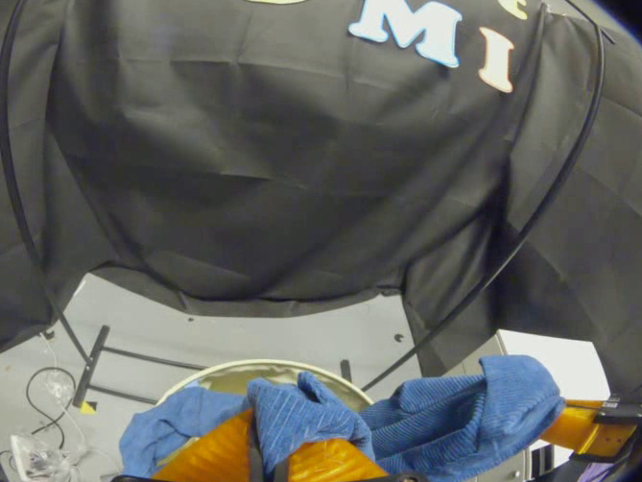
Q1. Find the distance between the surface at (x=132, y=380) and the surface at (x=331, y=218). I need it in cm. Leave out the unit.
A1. 96.7

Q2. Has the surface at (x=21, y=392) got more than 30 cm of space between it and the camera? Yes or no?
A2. yes

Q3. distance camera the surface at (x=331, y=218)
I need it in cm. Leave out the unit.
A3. 104.5

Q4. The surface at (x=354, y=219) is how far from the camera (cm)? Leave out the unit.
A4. 107.3

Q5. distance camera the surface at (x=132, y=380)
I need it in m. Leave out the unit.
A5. 0.818

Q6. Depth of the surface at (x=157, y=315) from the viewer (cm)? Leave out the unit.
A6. 106.6

